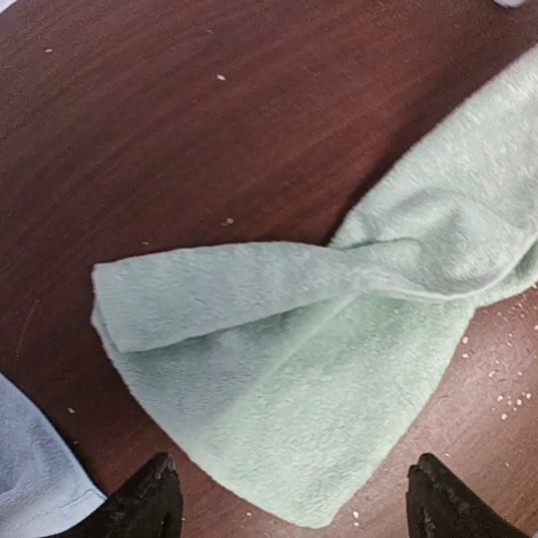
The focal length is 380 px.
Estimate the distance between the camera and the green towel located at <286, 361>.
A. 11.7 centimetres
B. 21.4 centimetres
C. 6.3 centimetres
B
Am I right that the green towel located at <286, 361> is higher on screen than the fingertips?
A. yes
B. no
A
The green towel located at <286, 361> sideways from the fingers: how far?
0.4 centimetres to the left
